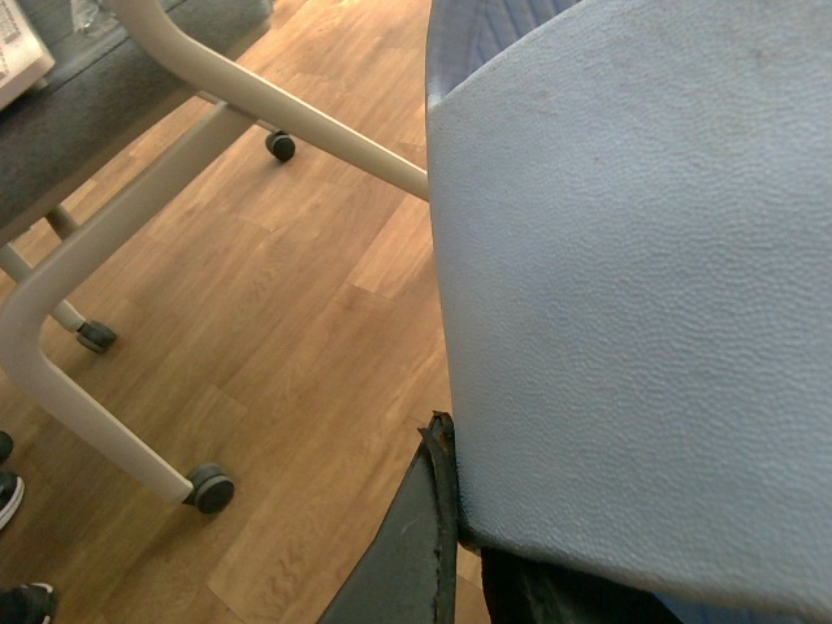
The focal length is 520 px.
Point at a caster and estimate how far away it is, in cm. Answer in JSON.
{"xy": [212, 494], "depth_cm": 66.9}
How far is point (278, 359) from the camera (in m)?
0.807
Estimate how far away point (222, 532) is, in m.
0.681
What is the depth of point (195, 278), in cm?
98.1
